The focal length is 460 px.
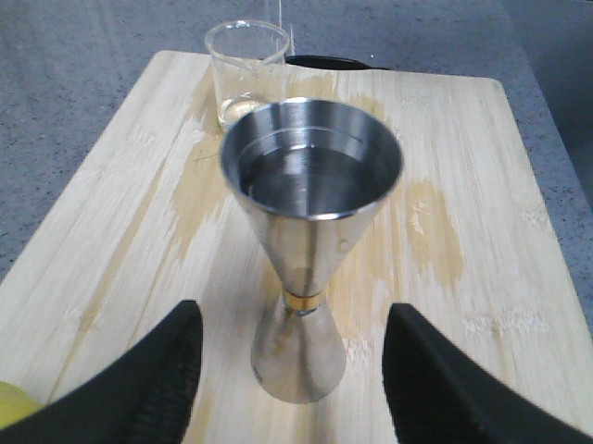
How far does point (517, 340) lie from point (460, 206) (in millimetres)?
83

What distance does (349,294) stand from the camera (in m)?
0.223

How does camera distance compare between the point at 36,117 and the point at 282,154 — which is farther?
the point at 36,117

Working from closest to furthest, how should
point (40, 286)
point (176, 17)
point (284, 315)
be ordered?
point (284, 315) → point (40, 286) → point (176, 17)

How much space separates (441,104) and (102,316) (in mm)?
264

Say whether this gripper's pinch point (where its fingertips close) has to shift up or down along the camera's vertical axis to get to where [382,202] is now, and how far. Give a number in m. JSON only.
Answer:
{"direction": "up", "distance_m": 0.033}

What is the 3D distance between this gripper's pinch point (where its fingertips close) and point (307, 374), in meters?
0.081

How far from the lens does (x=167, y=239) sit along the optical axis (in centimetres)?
24.3

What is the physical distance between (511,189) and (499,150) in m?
0.037

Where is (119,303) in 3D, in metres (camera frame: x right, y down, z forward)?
(-0.083, 0.047, 0.216)

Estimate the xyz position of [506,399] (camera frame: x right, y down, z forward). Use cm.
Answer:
(3.3, 3.1, 7.4)

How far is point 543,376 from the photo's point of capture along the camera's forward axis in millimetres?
198

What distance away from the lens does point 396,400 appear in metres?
0.105

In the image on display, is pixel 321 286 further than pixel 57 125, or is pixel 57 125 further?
pixel 57 125

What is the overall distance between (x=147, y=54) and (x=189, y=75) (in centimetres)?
8.4

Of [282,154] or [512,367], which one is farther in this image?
[512,367]

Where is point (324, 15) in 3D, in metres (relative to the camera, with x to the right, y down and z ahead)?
(0.029, -0.197, 0.481)

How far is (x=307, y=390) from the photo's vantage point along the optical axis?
0.618ft

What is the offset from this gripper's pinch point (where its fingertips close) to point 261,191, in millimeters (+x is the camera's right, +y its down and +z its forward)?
(-10, -37, 20)

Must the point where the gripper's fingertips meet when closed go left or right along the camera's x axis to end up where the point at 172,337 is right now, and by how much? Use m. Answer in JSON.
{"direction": "left", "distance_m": 0.024}

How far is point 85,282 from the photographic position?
22.3cm

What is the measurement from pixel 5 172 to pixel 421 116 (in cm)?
28.4

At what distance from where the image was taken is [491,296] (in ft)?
0.738

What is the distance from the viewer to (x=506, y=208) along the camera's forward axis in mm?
267

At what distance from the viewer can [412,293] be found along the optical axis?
0.225m

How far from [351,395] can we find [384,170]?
0.108 meters

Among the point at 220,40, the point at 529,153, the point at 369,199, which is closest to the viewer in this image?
the point at 369,199
